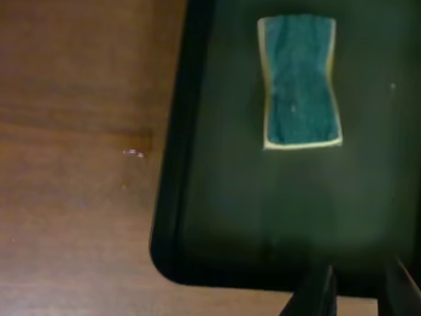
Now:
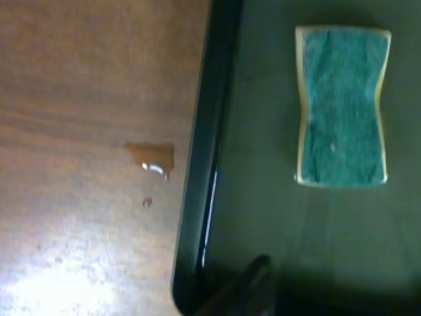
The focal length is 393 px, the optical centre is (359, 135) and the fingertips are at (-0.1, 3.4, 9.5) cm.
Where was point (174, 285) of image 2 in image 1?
[152, 251]
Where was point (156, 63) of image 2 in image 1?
[138, 59]
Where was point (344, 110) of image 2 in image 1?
[300, 78]
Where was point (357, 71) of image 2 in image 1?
[309, 47]
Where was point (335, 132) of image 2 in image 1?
[295, 95]
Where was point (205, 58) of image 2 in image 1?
[183, 43]
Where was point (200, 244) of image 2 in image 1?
[178, 212]
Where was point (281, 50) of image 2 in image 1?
[246, 40]
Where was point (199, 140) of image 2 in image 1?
[176, 115]
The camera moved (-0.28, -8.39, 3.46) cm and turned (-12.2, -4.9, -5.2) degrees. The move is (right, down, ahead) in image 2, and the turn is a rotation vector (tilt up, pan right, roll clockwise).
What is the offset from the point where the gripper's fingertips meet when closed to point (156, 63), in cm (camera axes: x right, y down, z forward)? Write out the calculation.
Match in image 1: (138, 59)
Lens distortion: small
Corrected for the turn = (138, 59) rotated by (12.2, 4.9, 5.2) degrees = (178, -47)
Shift in y = -47 − 63 = -110 px
Pixels from centre = -47 − 135 = -182 px
Depth = (focal length × move down − pixels from centre × move ahead) ÷ shift = (393 × (-8.39) − (-182) × 3.46) ÷ (-110) = (-3297.27 − (-629.72)) ÷ (-110) = -2667.55 ÷ (-110) = 24.3 cm
Right of the camera ≈ -12.7 cm
Down from the camera ≈ -4.5 cm
Offset = (right, down, depth) − fingertips = (-12.7, -4.5, 24.3) − (-0.1, 3.4, 9.5) = (-12.6, -7.9, 14.8) cm
Is that point where the fingertips would close? no
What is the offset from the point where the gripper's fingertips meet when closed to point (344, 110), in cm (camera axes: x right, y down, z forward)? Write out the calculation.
Match in image 1: (300, 78)
Lens distortion: small
Corrected for the turn = (300, 78) rotated by (12.2, 4.9, 5.2) degrees = (341, -15)
Shift in y = -15 − 110 = -125 px
Pixels from centre = -15 − 135 = -150 px
Depth = (focal length × move down − pixels from centre × move ahead) ÷ shift = (393 × (-8.39) − (-150) × 3.46) ÷ (-125) = (-3297.27 − (-519)) ÷ (-125) = -2778.27 ÷ (-125) = 22.2 cm
Right of the camera = (x − centre x) × depth ÷ focal length = (344 − 359) × 22.2 ÷ 393 = -0.8 cm
Down from the camera = (y − centre y) × depth ÷ focal length = (110 − 135) × 22.2 ÷ 393 = -1.4 cm
Offset = (right, down, depth) − fingertips = (-0.8, -1.4, 22.2) − (-0.1, 3.4, 9.5) = (-0.7, -4.8, 12.7) cm
Is that point where the fingertips would close? no
